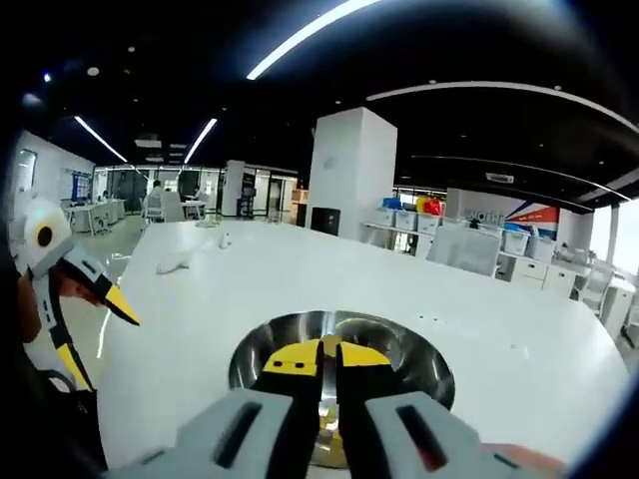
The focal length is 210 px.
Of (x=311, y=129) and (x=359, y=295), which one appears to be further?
(x=311, y=129)

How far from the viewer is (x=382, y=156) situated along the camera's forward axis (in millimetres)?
3206

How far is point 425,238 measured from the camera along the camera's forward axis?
2235mm

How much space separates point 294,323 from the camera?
9.00 inches

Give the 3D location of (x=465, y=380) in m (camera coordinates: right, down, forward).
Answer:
(0.206, 0.213, 0.214)

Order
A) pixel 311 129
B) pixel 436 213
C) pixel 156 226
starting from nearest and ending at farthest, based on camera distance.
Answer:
pixel 156 226 → pixel 436 213 → pixel 311 129

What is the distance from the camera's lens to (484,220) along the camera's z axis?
6302mm

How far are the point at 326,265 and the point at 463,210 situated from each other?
819.1cm

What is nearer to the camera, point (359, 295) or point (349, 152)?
point (359, 295)

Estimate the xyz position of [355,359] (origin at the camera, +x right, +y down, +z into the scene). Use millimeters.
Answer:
(12, 55, 86)

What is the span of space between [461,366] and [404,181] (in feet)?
21.489

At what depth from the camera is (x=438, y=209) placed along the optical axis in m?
2.155

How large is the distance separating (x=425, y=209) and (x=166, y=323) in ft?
8.196

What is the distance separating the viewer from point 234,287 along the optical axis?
0.472 m

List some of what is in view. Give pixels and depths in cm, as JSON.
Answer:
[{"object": "steel bowl", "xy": [419, 363], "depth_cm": 16.9}, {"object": "white pillar", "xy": [349, 169], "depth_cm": 296.1}]

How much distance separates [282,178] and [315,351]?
19.201 feet

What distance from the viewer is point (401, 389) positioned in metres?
0.057

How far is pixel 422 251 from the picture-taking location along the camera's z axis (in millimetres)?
2264
